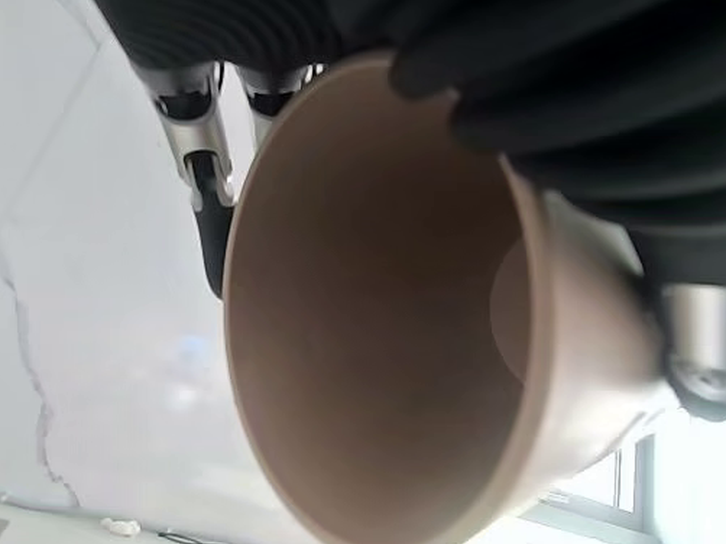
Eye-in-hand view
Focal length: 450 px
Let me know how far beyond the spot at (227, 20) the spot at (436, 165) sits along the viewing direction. 3.7 centimetres
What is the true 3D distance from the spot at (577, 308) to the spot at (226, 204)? 11.0 centimetres
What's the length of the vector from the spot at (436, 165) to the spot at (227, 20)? 5.9 centimetres
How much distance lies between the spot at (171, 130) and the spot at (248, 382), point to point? 7.3 centimetres
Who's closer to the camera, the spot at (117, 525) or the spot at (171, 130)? the spot at (171, 130)
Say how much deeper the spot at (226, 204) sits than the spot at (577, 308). 7.8 centimetres
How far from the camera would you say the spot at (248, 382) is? 11.4 centimetres
